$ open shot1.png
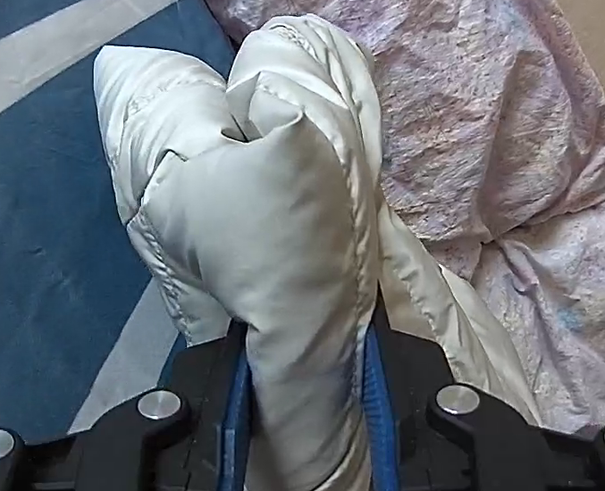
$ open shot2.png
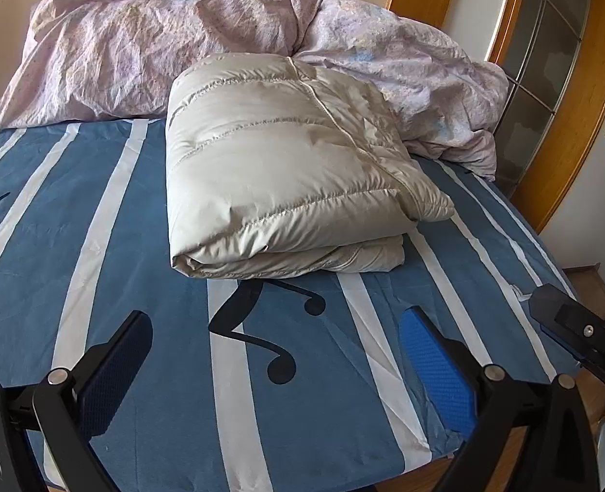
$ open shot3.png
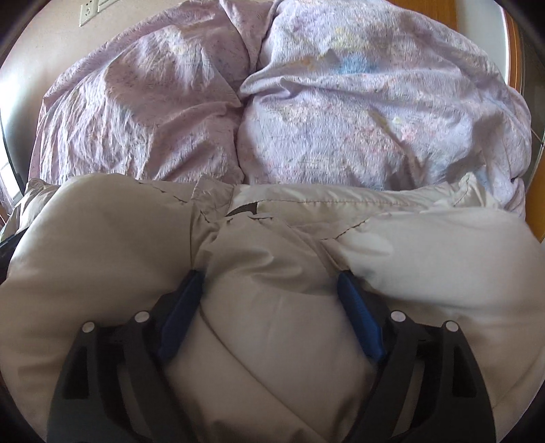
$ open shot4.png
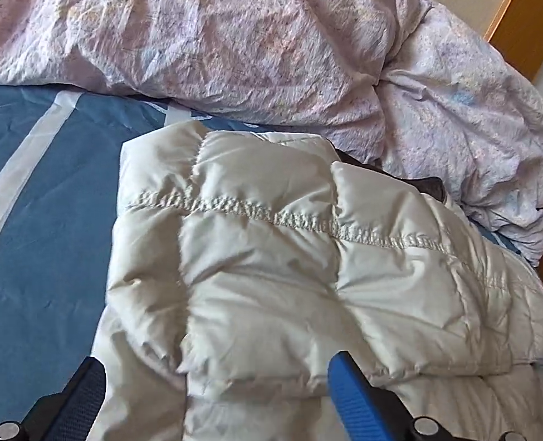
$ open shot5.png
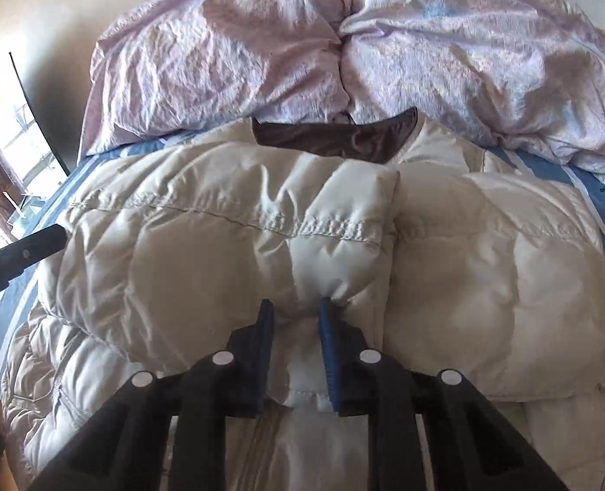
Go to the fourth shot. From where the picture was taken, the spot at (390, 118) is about 47 centimetres away.
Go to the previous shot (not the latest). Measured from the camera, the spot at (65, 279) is 18 centimetres away.
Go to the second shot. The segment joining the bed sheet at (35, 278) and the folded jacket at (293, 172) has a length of 26 centimetres.
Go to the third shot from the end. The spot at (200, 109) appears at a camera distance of 21 centimetres.
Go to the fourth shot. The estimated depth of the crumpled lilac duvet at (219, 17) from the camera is 33 centimetres.
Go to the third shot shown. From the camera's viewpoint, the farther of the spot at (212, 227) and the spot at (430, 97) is the spot at (430, 97).
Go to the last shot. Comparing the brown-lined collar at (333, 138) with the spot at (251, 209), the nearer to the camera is the spot at (251, 209).
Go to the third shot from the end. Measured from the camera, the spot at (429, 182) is 20 centimetres away.
